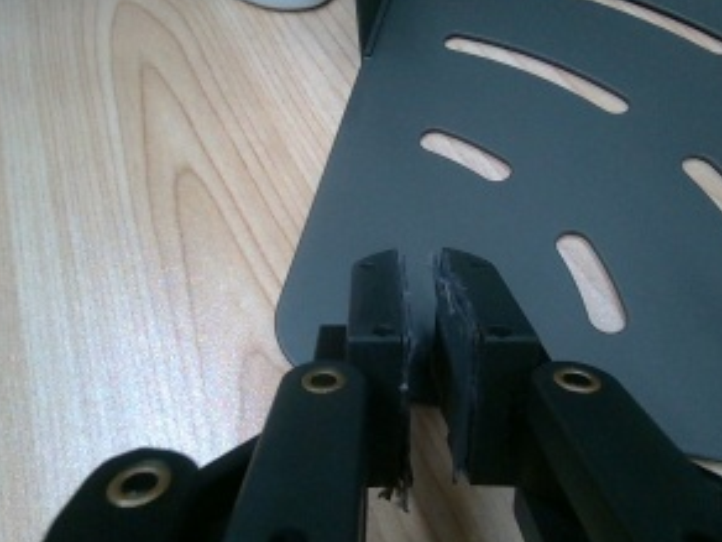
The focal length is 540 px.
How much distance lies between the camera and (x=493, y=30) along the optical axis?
0.537ft

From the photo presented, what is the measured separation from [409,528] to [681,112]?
125 millimetres

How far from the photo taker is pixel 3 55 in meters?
0.178

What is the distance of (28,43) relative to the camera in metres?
0.181

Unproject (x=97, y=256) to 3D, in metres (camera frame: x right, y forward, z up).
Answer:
(-0.065, 0.133, 0.004)

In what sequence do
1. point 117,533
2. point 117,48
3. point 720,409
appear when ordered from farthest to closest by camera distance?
point 117,48
point 720,409
point 117,533

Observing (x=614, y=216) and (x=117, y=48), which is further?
(x=117, y=48)

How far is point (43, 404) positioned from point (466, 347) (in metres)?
0.092

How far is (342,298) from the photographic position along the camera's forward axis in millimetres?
117

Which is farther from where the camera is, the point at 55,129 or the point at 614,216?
the point at 55,129

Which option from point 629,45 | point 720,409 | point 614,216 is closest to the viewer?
point 720,409

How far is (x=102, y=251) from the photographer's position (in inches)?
5.25

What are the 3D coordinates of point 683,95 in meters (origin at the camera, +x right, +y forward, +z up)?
(0.087, 0.144, 0.048)

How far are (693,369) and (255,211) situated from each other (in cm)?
10.4

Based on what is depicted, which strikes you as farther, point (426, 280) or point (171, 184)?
point (171, 184)

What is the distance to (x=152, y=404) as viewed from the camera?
4.39 inches

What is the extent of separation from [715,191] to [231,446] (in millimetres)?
125

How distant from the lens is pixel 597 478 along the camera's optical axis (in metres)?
0.053

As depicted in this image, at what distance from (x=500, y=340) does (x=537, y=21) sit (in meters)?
0.132

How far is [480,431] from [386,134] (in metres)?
0.093

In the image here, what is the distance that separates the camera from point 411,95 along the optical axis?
0.152m

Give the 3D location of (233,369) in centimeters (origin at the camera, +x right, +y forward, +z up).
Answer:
(-2.7, 11.4, -2.1)

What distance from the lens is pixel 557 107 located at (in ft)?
0.476
